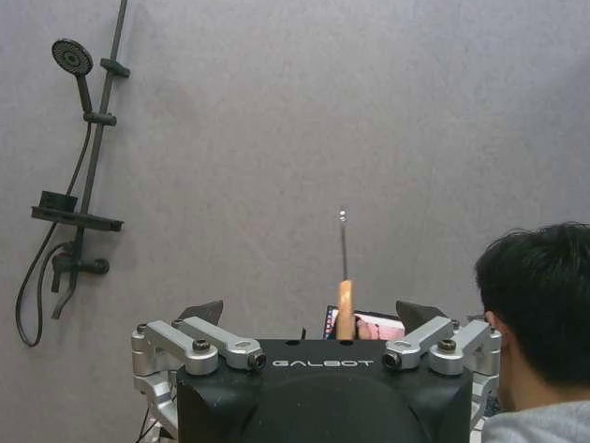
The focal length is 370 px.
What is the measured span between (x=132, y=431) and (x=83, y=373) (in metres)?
0.282

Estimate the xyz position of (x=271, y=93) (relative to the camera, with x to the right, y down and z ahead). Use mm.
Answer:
(-87, -468, 1336)

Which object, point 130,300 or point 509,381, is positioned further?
point 130,300

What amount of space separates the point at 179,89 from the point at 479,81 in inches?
42.80

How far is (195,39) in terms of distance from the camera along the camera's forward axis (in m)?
1.355

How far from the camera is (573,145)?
4.194 ft

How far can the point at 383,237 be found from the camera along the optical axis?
4.284 ft

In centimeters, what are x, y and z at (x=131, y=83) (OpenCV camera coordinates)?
(-61.3, -51.7, 136.5)

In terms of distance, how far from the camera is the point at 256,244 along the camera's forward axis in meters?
1.328

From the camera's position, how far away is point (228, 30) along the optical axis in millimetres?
1349

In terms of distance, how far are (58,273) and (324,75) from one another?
3.798 feet

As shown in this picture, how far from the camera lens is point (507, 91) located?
4.244ft

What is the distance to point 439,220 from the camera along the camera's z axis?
1.297m

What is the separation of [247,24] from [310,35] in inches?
9.27

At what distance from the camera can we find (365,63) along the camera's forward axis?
1321 mm

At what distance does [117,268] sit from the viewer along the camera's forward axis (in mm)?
1353

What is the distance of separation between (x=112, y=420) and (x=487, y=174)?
64.26 inches

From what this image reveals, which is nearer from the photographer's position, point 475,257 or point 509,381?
point 509,381

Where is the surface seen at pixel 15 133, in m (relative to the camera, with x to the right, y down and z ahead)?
(-1.068, -0.337, 1.384)

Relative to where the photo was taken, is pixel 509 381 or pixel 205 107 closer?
pixel 509 381

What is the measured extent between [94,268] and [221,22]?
40.12 inches
